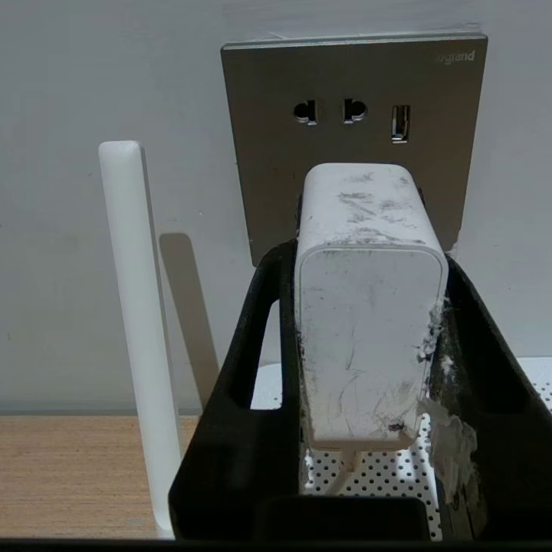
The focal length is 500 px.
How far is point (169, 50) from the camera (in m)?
0.172
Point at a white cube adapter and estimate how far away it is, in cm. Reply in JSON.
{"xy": [370, 407], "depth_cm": 11.3}
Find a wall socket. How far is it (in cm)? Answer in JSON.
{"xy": [340, 100], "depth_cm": 17.1}
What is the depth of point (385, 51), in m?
0.162
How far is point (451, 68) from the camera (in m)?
0.165
